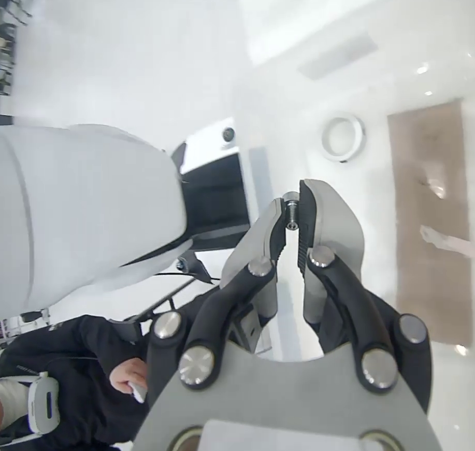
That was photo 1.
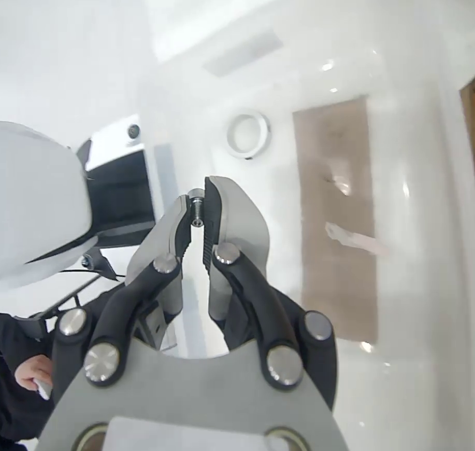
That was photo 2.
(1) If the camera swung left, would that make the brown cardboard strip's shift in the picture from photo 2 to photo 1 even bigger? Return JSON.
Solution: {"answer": "yes"}
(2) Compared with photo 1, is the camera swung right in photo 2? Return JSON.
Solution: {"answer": "yes"}
